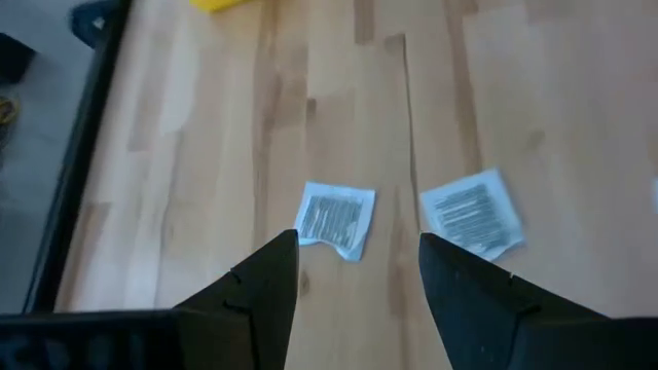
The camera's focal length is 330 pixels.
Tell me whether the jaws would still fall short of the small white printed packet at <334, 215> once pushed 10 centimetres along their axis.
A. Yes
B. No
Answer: A
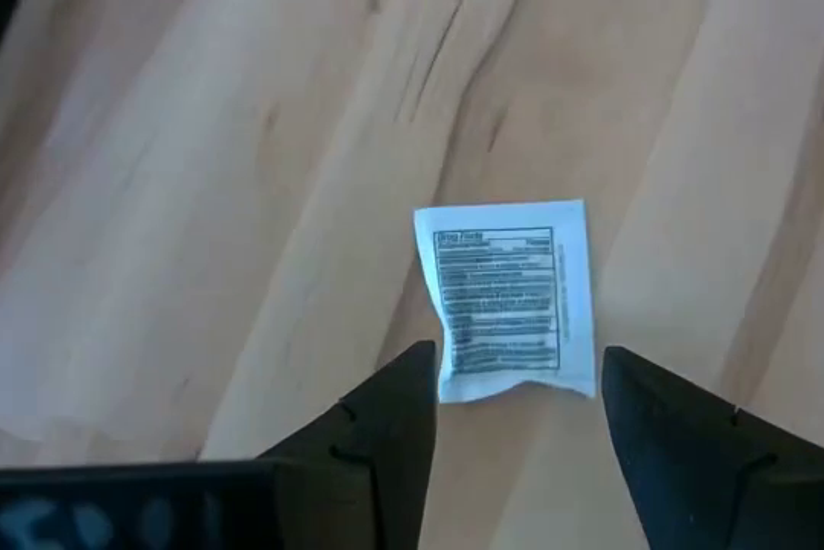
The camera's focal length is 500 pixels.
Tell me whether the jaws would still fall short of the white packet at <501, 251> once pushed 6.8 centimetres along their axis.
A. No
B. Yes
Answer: A
